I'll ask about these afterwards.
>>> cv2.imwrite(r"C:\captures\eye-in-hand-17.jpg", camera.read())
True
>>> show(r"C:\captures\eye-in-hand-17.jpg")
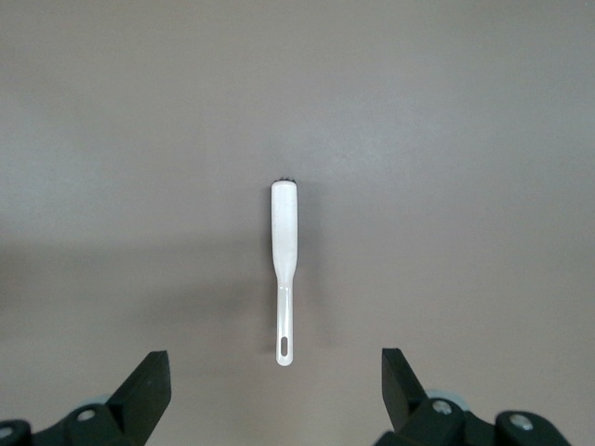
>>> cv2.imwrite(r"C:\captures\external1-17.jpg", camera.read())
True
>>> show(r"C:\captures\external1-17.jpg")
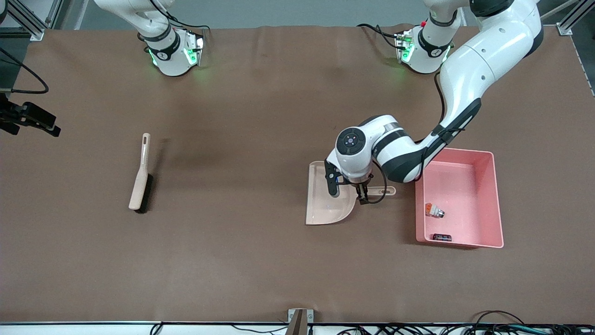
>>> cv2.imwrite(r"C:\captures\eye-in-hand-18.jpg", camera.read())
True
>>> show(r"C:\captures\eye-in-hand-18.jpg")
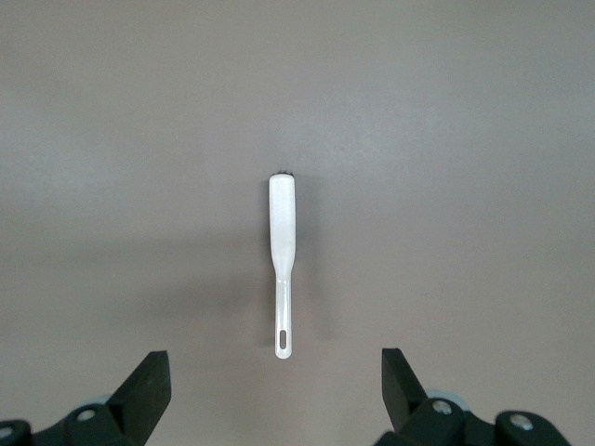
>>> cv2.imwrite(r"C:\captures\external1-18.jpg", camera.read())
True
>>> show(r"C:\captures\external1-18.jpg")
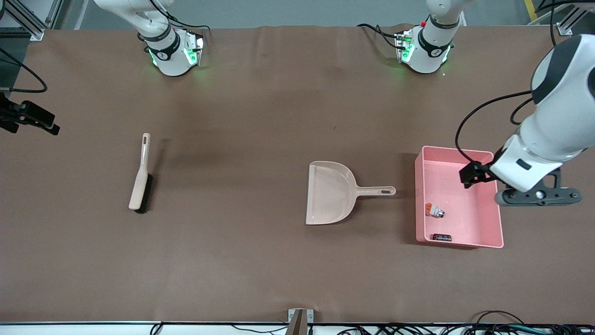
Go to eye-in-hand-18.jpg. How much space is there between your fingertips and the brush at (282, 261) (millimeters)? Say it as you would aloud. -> three hundred eighty-nine millimetres
